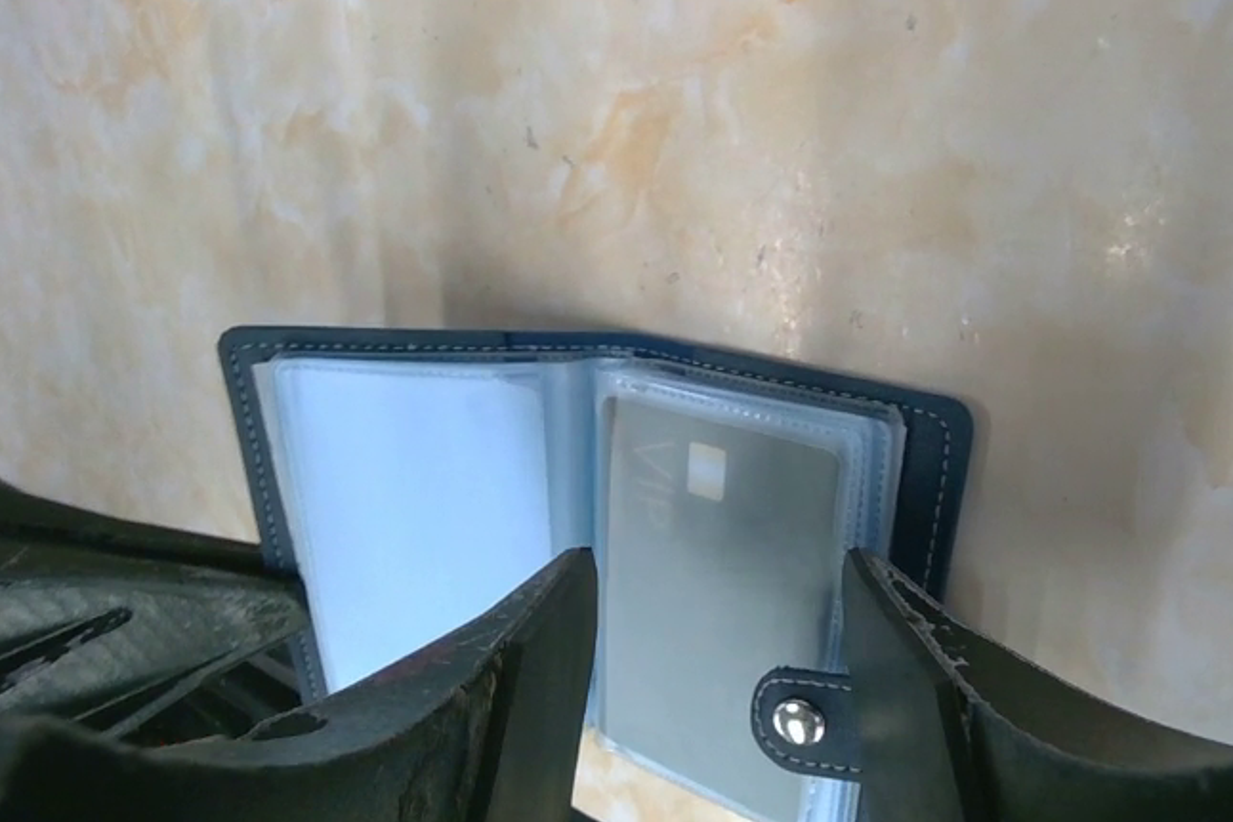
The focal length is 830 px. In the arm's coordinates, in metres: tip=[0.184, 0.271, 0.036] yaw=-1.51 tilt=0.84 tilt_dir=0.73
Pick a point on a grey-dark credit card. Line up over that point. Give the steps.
Grey-dark credit card: at (714, 540)
Spot straight below the gripper: (754, 544)
Offset right in the picture: about -0.009 m
Offset up in the picture: about -0.001 m
Picture right, in the arm's axes = (cos(yaw), sin(yaw)) = (cos(-1.51), sin(-1.51)) = (0.061, -0.998)
Picture up, in the arm's axes = (-sin(yaw), cos(yaw)) = (0.998, 0.061)
Move = offset right * picture right + offset up * picture up = -0.009 * (0.061, -0.998) + (-0.001) * (0.998, 0.061) = (-0.002, 0.009) m
New position = tip + move = (0.184, 0.271) + (-0.002, 0.009) = (0.182, 0.280) m
Distance to move = sqrt((-0.002)^2 + 0.009^2) = 0.009 m
Lined up before moving (within 0.02 m)? 0.009 < 0.02, so yes
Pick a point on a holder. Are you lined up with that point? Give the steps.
Holder: at (409, 502)
Spot straight below the gripper: (754, 544)
Offset right in the picture: about -0.070 m
Offset up in the picture: about 0.002 m
Picture right, in the arm's axes = (cos(yaw), sin(yaw)) = (cos(-1.51), sin(-1.51)) = (0.061, -0.998)
Picture up, in the arm's axes = (-sin(yaw), cos(yaw)) = (0.998, 0.061)
Move = offset right * picture right + offset up * picture up = -0.070 * (0.061, -0.998) + 0.002 * (0.998, 0.061) = (-0.002, 0.070) m
New position = tip + move = (0.184, 0.271) + (-0.002, 0.070) = (0.182, 0.341) m
Distance to move = sqrt((-0.002)^2 + 0.070^2) = 0.070 m
Lined up (within 0.02 m)? 0.070 >= 0.02, so no
